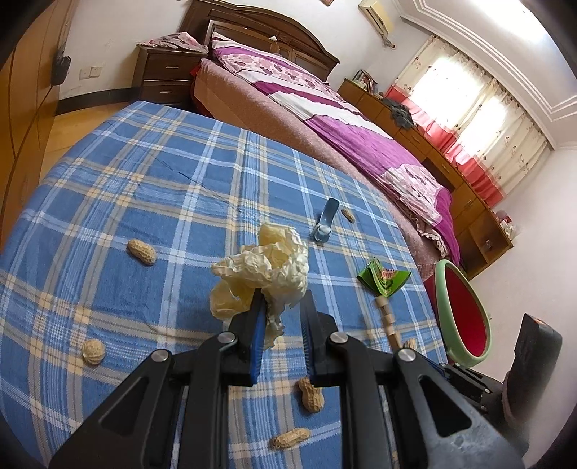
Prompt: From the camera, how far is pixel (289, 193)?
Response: The depth is 304mm.

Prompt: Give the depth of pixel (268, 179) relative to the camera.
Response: About 301mm from the camera.

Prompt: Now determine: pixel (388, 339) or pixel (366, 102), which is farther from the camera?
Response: Pixel (366, 102), I'd say.

